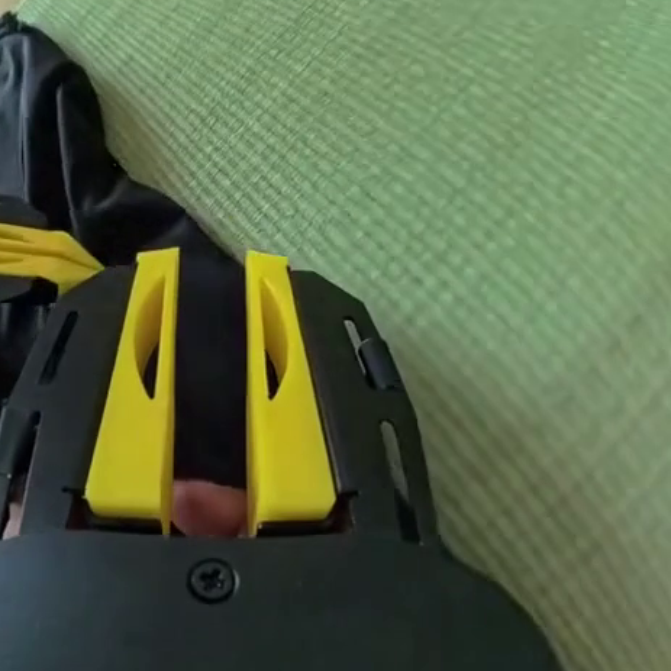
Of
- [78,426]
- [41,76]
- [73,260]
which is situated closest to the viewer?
[78,426]

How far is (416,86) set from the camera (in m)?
0.191

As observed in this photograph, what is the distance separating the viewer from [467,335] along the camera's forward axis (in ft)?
0.593

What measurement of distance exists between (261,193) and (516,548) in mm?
216

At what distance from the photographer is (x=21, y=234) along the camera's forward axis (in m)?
0.137

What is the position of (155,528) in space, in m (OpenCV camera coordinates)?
(-0.027, 0.033, 0.059)

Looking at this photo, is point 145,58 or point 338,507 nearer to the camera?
point 338,507

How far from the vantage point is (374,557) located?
57 mm

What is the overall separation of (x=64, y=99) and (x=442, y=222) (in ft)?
0.861

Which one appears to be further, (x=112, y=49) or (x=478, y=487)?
(x=112, y=49)

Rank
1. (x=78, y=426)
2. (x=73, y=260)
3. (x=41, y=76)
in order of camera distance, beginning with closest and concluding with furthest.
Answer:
(x=78, y=426) → (x=73, y=260) → (x=41, y=76)

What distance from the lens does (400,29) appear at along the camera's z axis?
0.193 m

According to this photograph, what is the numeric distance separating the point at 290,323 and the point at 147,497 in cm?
5.0

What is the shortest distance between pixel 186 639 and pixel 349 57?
0.253 meters

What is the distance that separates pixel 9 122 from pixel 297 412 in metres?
0.348

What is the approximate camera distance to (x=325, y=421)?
79mm

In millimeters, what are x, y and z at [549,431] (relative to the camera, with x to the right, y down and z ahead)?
(94, 42, 169)

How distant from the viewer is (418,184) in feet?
0.622

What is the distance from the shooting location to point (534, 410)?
171 millimetres

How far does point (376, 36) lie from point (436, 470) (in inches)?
8.89

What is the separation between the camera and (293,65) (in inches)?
8.26

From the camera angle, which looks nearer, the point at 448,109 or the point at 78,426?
the point at 78,426

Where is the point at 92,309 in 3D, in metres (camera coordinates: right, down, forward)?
(-0.056, -0.005, 0.083)
